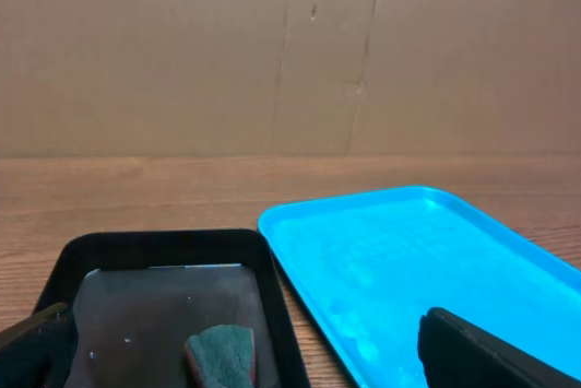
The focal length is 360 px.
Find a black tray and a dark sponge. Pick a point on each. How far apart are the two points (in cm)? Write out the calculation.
Black tray: pixel (158, 304), depth ≈ 31.6 cm
Dark sponge: pixel (220, 349), depth ≈ 24.8 cm
Gap in the image plane ≈ 6.1 cm
Depth gap = 31.6 − 24.8 = 6.8 cm
Distance = √(gap in the image plane² + depth gap²) = √(6.1² + 6.8²) = 9.1 cm
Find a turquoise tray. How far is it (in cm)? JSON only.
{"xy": [394, 251], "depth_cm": 40.5}
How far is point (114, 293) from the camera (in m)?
0.325
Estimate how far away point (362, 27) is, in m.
0.569
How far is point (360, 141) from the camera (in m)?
0.663
